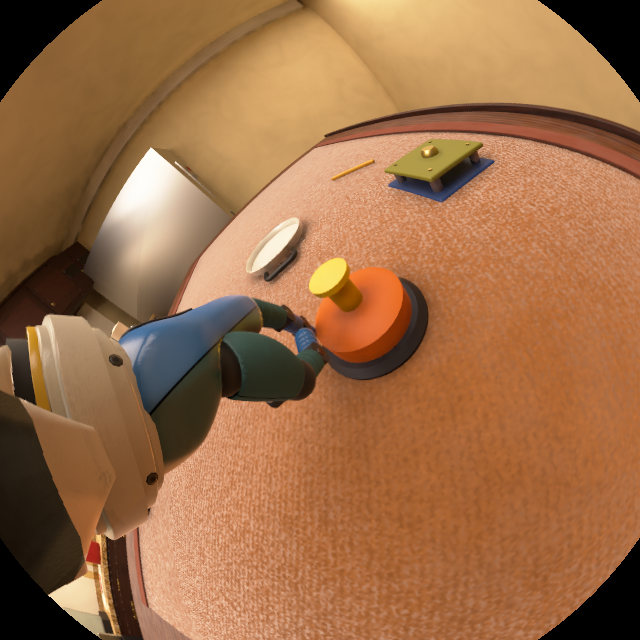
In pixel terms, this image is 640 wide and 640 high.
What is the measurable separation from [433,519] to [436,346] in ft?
0.408

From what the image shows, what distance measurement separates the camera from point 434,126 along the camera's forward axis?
37.2 centimetres

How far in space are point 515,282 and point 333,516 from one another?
0.753 ft

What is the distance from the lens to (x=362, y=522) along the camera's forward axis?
0.118 metres

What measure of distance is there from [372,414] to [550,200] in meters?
0.283

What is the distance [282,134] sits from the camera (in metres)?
2.307

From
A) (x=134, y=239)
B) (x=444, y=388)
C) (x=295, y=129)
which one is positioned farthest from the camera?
(x=295, y=129)

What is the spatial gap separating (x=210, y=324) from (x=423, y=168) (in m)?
0.318

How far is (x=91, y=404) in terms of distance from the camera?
2.7 cm

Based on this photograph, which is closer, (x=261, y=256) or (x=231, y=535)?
(x=231, y=535)

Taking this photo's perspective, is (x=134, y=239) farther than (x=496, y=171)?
Yes

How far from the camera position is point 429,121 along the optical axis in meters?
0.459

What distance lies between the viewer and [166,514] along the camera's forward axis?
0.797ft

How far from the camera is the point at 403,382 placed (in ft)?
0.538

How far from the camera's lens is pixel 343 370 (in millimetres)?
197

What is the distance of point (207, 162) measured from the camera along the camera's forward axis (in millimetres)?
2265

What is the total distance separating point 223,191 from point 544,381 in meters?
3.340

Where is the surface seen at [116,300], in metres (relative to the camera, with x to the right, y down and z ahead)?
(-2.828, -0.271, 2.367)

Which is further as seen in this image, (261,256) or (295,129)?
(295,129)

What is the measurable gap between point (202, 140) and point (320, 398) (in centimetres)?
332.4

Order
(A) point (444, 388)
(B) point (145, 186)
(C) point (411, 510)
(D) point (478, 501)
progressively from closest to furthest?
(D) point (478, 501)
(C) point (411, 510)
(A) point (444, 388)
(B) point (145, 186)

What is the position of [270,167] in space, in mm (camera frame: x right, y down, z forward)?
(-647, -1994, 2555)

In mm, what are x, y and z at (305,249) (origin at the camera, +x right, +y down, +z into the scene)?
(-25, -122, 392)
